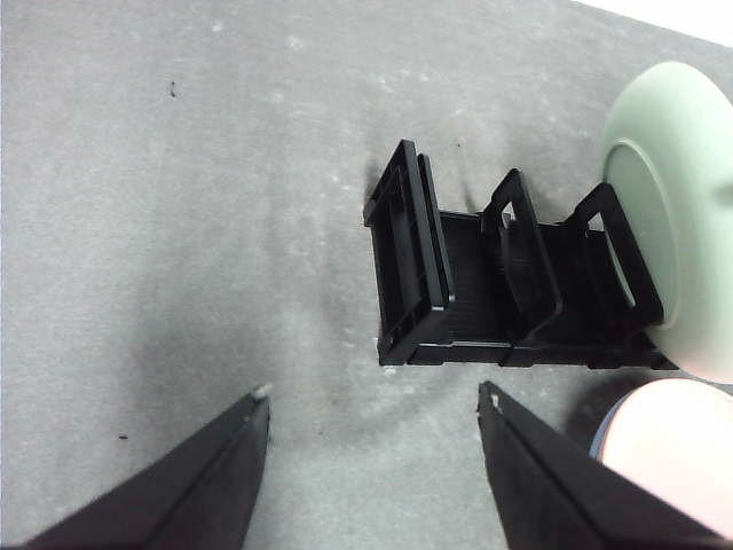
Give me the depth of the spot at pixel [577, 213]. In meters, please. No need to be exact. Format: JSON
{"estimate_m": 0.40}
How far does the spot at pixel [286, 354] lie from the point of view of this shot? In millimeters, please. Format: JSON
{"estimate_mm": 313}
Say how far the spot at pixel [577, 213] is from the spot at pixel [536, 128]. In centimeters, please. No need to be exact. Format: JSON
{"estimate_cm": 15}
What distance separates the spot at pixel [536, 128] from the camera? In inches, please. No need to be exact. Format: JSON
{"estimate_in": 20}
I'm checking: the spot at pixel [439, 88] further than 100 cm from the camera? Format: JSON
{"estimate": false}
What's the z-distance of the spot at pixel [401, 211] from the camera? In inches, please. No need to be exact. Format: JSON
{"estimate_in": 13}
